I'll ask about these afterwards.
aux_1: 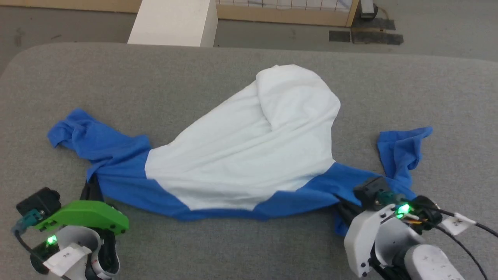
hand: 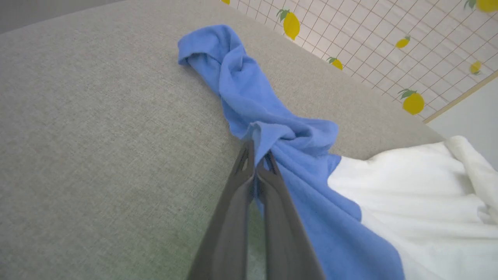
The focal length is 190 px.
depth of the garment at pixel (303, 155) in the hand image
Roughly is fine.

approx. 6in

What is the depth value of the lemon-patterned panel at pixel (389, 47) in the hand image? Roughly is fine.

approx. 27in

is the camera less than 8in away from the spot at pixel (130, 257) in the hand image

yep

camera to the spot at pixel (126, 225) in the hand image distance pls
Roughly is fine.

approx. 5in

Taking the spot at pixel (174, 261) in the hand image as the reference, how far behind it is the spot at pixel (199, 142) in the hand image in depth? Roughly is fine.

approx. 2in

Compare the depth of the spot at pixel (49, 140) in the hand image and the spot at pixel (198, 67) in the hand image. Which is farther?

the spot at pixel (198, 67) in the hand image

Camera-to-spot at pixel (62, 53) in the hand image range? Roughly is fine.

approx. 8in

